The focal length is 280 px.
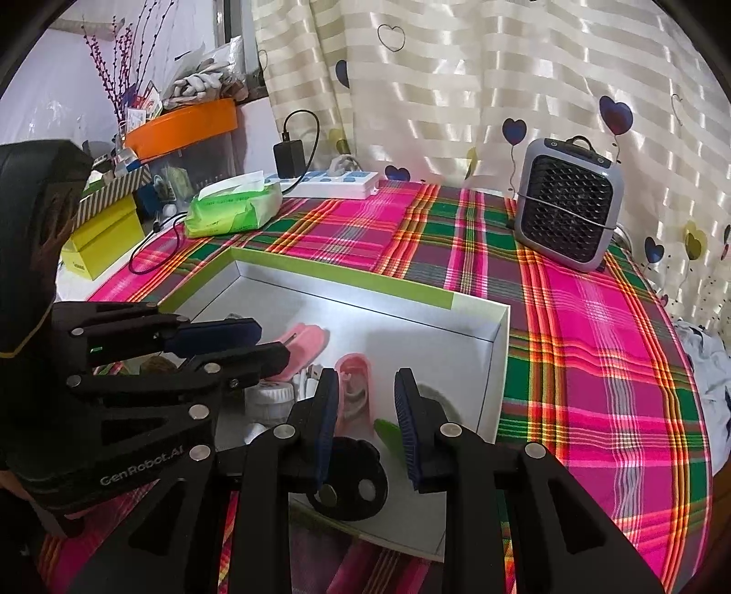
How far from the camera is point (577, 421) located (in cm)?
12.9

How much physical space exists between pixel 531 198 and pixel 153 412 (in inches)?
13.32

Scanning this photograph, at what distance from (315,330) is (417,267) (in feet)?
0.396

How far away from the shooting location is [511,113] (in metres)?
0.300

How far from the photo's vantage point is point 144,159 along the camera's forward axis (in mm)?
391

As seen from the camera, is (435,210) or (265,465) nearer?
(265,465)

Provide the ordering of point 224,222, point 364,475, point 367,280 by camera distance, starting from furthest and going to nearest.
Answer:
1. point 224,222
2. point 367,280
3. point 364,475

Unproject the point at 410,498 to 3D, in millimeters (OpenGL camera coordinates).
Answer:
(23, -95, -114)

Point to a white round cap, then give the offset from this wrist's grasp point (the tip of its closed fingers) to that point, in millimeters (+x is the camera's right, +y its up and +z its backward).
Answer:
[270, 398], offset (-49, -11, -4)

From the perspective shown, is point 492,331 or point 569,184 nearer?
point 492,331

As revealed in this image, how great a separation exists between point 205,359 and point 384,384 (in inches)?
4.06

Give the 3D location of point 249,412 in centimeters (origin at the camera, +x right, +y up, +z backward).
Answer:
(-6.2, -5.7, -13.6)

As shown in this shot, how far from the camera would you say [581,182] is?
0.638 ft

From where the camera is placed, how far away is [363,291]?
203mm

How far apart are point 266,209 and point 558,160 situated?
1.140ft

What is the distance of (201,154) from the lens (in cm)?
44.5

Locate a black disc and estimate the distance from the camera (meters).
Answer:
(352, 485), 0.100 meters

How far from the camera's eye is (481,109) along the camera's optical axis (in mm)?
323

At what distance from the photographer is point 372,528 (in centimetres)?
10.3
